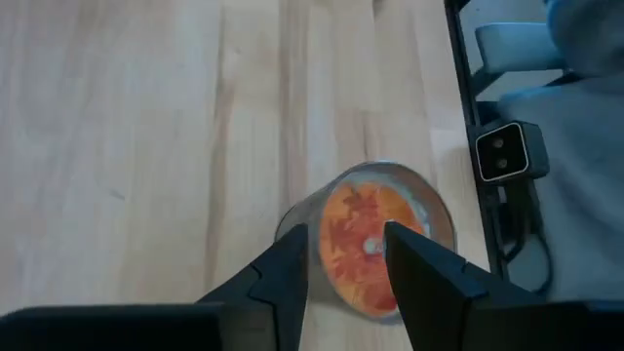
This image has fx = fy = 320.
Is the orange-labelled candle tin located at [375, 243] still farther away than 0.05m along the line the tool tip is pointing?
no
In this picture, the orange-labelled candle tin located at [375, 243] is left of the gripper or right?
right
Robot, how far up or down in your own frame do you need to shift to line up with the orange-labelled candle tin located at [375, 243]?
0.023m down
